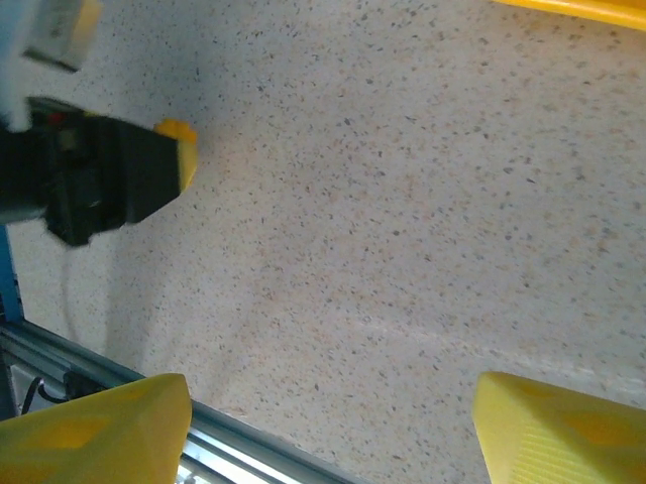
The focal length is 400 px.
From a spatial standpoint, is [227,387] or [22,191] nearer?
[22,191]

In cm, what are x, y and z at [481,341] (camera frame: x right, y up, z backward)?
(9.0, -5.5, -22.5)

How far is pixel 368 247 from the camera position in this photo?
25.2cm

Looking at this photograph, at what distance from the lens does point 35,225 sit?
19.35 inches

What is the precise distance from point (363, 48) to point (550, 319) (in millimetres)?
182

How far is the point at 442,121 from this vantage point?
0.21 meters

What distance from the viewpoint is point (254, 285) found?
311mm

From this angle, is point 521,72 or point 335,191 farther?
point 335,191

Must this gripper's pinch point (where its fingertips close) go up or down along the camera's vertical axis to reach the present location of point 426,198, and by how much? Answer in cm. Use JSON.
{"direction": "up", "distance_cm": 6.2}

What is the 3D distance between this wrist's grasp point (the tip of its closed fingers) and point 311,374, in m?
0.21

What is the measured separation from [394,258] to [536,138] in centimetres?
10.0

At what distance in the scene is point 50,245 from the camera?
18.91 inches

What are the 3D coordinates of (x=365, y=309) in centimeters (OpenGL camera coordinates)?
(2.7, -4.2, -26.2)

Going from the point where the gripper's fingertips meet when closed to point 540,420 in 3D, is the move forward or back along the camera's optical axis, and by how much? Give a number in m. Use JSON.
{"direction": "back", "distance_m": 0.027}

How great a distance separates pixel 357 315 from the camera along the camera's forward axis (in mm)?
266

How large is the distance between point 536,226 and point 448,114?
7.4 cm

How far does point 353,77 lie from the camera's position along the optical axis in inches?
9.24

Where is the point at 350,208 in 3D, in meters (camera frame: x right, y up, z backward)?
(0.017, 0.024, -0.253)

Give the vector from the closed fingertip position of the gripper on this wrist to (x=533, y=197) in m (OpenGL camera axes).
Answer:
(0.104, 0.059, -0.105)

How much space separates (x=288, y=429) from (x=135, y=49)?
0.34m

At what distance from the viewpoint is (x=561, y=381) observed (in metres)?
0.21

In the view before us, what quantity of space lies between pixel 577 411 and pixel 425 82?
0.19m

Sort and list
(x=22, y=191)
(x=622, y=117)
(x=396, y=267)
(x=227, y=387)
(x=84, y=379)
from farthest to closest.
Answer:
(x=84, y=379) > (x=227, y=387) > (x=396, y=267) > (x=22, y=191) > (x=622, y=117)

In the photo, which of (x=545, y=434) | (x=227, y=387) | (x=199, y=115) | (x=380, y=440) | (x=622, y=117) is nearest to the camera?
(x=545, y=434)

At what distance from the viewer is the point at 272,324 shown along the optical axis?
30.9cm

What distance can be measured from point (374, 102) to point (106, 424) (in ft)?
0.69

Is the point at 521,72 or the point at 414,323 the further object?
the point at 414,323
